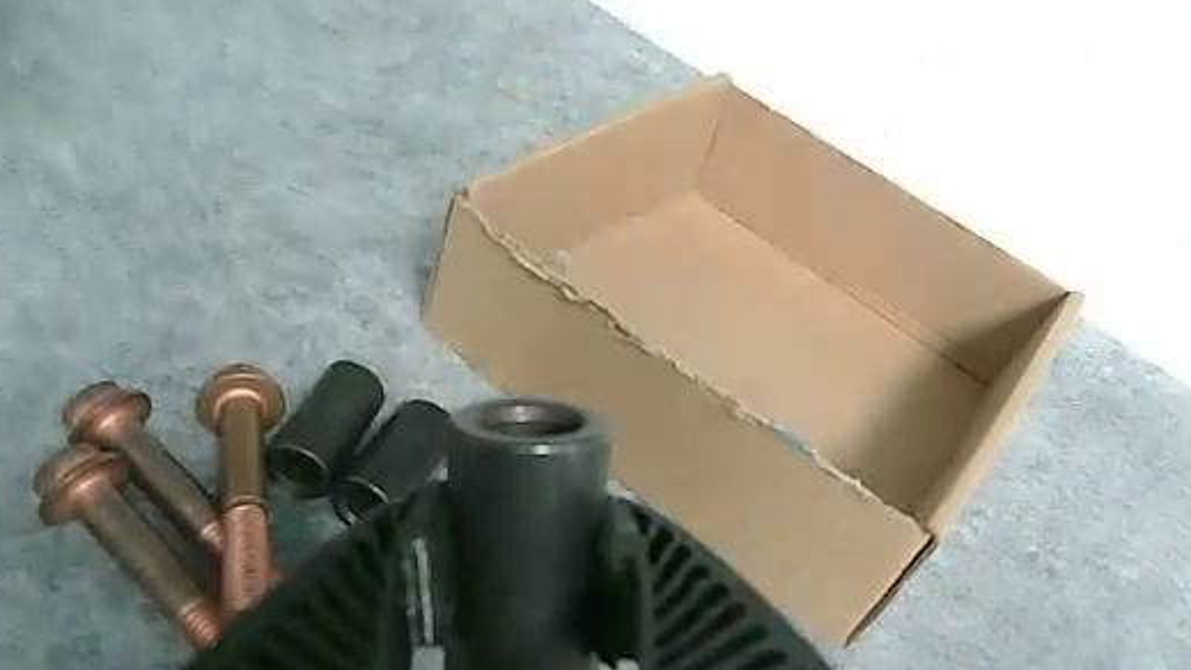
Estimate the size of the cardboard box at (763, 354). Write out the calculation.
Physical size ≈ 14.9 cm
Endpoints: (480, 181), (975, 484)
Size in the image = √((975 − 480)² + (484 − 181)²) = 580 px
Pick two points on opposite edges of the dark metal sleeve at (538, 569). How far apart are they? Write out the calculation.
Physical size ≈ 1.6 cm
Endpoints: (452, 566), (594, 571)
Size in the image = √((594 − 452)² + (571 − 566)²) = 142 px
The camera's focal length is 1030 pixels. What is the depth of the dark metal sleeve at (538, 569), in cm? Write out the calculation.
Distance from the camera = focal length × physical size ÷ size in the image = 1030 × 1.6 ÷ 142 = 11.6 cm
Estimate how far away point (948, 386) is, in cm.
36.4
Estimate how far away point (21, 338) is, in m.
0.259
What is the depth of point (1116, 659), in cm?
29.2
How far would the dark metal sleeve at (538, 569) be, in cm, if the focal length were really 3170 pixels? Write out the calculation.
Distance from the camera = focal length × physical size ÷ size in the image = 3170 × 1.6 ÷ 142 = 35.7 cm
